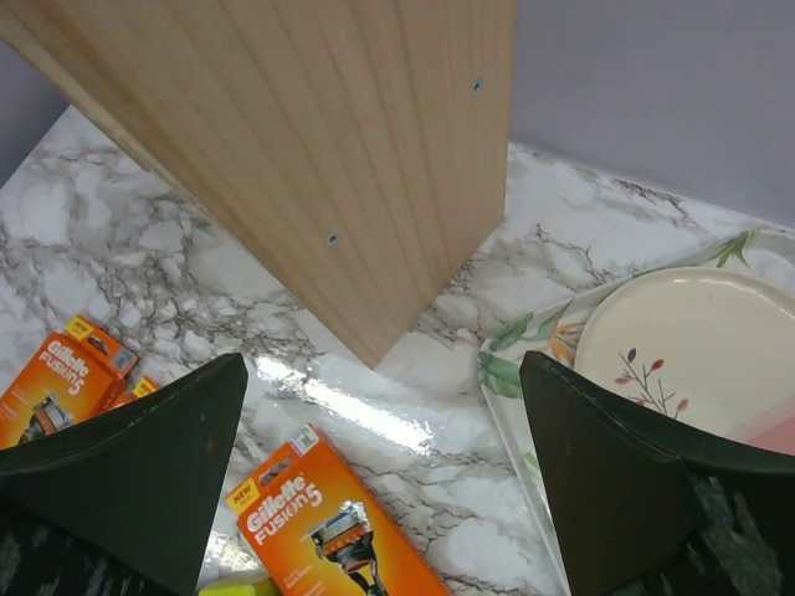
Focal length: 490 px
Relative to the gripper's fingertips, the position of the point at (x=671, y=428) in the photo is lower.
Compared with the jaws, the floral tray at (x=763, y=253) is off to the right.
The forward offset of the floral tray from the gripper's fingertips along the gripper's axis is 8.9 inches.
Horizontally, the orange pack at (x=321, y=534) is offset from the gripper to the left.
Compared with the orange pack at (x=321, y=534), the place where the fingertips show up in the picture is higher.
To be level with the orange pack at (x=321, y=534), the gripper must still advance 1.1 inches.
